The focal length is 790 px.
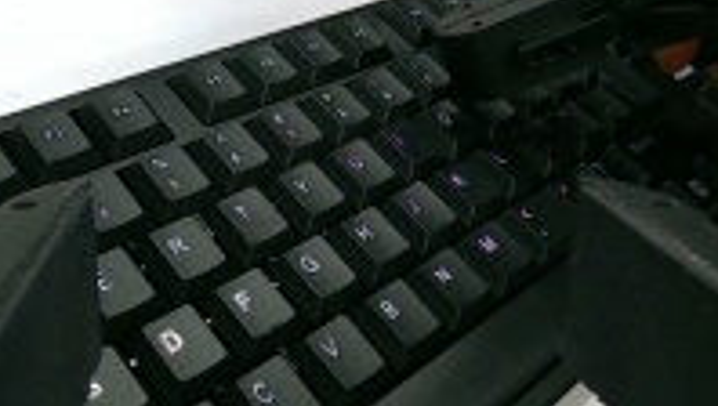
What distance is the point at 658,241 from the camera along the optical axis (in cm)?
8.8

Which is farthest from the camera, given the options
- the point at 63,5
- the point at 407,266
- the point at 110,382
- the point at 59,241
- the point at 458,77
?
the point at 63,5

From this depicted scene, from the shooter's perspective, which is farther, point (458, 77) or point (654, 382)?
point (458, 77)

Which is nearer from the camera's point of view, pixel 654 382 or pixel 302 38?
pixel 654 382

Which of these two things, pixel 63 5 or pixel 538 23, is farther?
pixel 63 5

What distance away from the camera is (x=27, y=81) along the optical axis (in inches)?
8.51

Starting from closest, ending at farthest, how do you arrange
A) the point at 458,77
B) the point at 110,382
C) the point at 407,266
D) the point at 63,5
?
the point at 110,382
the point at 407,266
the point at 458,77
the point at 63,5

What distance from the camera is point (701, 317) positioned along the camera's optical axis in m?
0.08

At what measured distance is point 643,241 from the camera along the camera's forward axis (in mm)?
90

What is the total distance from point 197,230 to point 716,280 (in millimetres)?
117

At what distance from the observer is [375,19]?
256 mm

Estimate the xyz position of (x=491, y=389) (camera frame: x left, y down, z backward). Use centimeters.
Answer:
(-2.8, 4.1, -17.8)

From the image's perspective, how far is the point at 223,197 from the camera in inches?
7.42

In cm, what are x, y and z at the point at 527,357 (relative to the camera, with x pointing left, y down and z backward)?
(-3.8, 3.5, -18.7)

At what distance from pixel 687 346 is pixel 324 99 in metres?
0.15

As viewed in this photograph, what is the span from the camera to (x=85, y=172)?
0.18 meters

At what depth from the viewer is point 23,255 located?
78mm

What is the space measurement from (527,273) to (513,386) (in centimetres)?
3.5

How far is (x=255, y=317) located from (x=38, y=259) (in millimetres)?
89

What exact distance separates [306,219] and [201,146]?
32 mm

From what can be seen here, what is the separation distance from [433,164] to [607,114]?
7.5cm

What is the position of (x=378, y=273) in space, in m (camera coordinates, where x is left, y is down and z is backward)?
(-0.004, 0.016, -0.187)

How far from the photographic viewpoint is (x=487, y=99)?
0.22 m
